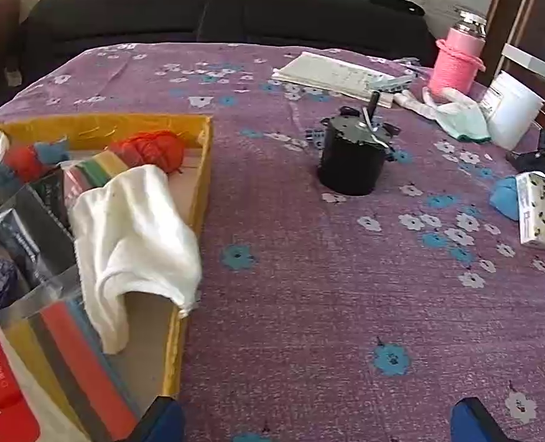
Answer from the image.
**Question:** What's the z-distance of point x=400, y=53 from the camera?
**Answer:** About 153.3 centimetres

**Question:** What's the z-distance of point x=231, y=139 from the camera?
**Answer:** About 38.2 centimetres

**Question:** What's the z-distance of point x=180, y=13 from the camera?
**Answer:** About 138.9 centimetres

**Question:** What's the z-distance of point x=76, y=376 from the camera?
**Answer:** About 14.0 centimetres

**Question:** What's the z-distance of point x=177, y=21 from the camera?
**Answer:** About 139.7 centimetres

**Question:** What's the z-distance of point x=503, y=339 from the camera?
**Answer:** About 21.8 centimetres

